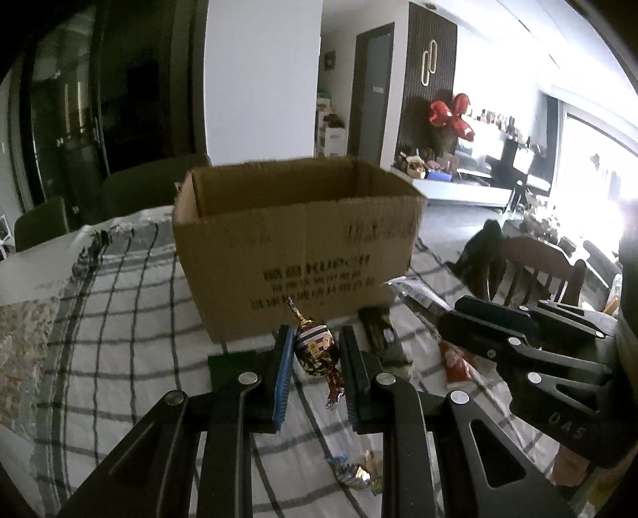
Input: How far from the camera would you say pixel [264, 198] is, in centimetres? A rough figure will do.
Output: 31
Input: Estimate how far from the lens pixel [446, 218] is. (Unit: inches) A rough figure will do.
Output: 90
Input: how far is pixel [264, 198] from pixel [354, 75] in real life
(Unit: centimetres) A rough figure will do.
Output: 339
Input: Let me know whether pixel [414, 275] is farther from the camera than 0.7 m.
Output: Nope.
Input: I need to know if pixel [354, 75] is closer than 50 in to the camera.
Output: Nope.
